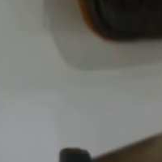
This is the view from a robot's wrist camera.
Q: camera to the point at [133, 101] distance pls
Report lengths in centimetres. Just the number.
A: 58.5
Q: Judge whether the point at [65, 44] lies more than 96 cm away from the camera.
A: no
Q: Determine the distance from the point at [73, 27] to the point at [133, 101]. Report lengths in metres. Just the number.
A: 0.111
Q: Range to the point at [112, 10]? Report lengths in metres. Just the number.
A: 0.502
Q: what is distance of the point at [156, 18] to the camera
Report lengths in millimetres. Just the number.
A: 513
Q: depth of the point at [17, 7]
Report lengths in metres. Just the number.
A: 0.577
